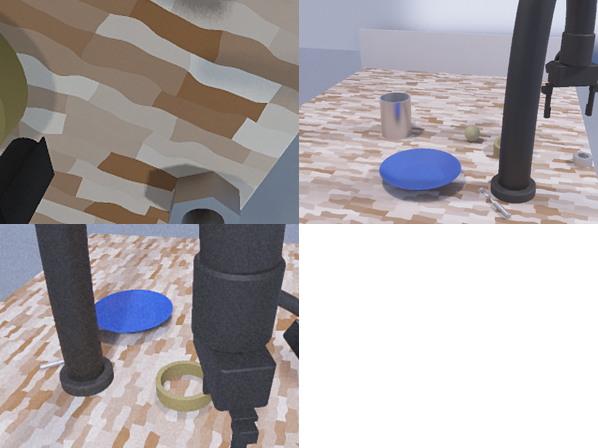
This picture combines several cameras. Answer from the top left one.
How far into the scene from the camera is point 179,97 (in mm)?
198

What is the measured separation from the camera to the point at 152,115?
8.14 inches

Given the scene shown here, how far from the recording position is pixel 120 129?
216 millimetres

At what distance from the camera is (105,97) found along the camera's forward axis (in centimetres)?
20.5

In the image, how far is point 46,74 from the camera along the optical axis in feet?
0.666

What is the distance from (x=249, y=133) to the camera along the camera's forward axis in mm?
203

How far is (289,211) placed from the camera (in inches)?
57.17

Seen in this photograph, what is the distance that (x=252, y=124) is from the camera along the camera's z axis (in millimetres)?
199

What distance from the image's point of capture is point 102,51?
0.190m
